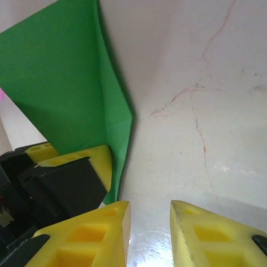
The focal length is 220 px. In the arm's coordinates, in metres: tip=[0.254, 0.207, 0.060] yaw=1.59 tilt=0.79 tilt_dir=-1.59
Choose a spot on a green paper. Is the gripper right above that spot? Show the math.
Green paper: pixel (54, 73)
Going straight down, the gripper lands at: (211, 167)
Error right in the picture ≈ -0.113 m
Error up in the picture ≈ 0.042 m
Picture right, in the arm's axes = (cos(yaw), sin(yaw)) = (cos(1.59), sin(1.59)) = (-0.019, 1.000)
Picture up, in the arm's axes = (-sin(yaw), cos(yaw)) = (-1.000, -0.019)
Move = error right · picture right + error up · picture up = -0.113 · (-0.019, 1.000) + 0.042 · (-1.000, -0.019) = (-0.040, -0.114) m
Goal = tip + move = (0.254, 0.207) + (-0.040, -0.114) = (0.214, 0.093) m
Length of the move = √((-0.040)² + (-0.114)²) = 0.121 m
Lined up (within 0.02 m)? 0.121 ≥ 0.02, so no
